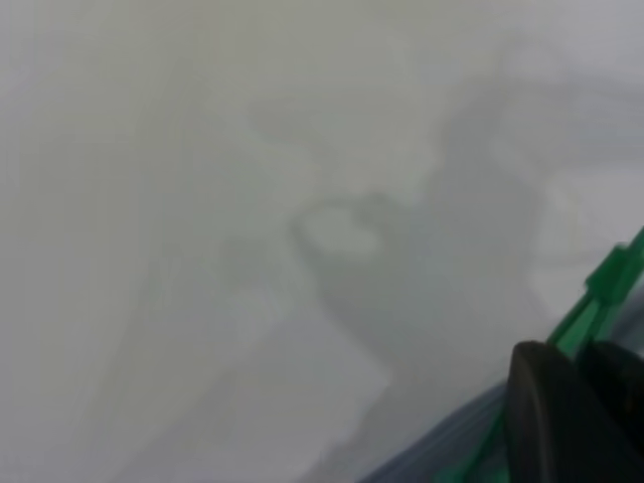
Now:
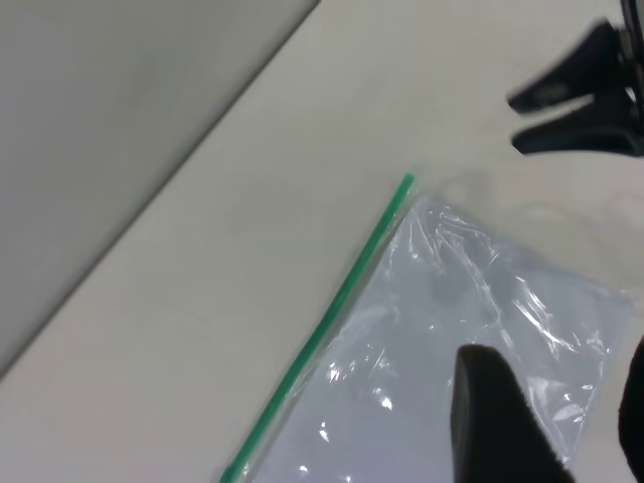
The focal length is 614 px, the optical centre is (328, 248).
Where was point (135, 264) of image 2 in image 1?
out of view
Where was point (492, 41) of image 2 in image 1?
out of view
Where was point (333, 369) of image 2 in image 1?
out of view
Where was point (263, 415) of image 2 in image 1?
out of view
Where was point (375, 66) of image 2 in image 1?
out of view
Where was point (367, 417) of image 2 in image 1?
out of view
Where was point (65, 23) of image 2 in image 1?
out of view
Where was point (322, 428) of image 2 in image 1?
out of view
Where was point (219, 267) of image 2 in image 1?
out of view
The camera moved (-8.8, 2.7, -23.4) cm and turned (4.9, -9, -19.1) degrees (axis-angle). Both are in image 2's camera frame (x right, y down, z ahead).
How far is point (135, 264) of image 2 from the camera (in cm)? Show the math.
Match in image 1: out of view, so can't triangulate
Depth by eye ≈ 53.2 cm
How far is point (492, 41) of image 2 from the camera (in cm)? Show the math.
Match in image 1: out of view, so can't triangulate
Depth by eye ≈ 66.6 cm
